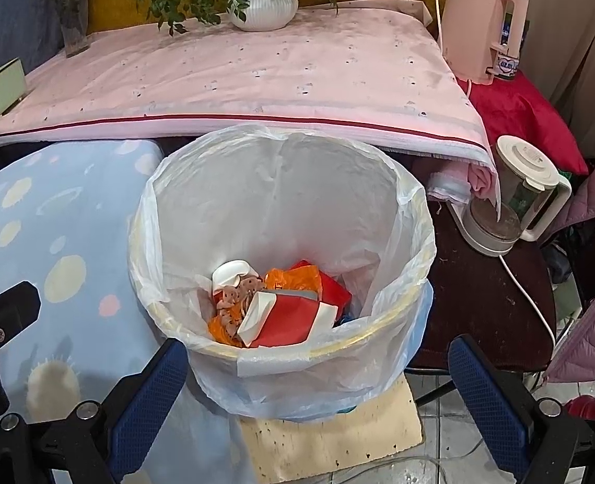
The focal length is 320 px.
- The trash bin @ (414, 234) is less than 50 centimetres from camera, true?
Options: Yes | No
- Yes
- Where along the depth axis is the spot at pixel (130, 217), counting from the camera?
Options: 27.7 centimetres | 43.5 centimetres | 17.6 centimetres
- 27.7 centimetres
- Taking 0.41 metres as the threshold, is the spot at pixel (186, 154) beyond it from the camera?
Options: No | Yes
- No
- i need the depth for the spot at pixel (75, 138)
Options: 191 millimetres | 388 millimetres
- 388 millimetres
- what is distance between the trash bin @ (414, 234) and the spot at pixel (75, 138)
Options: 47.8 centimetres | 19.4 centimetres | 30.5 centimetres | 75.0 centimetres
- 47.8 centimetres
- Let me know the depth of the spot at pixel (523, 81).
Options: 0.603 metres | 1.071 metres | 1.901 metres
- 0.603 metres
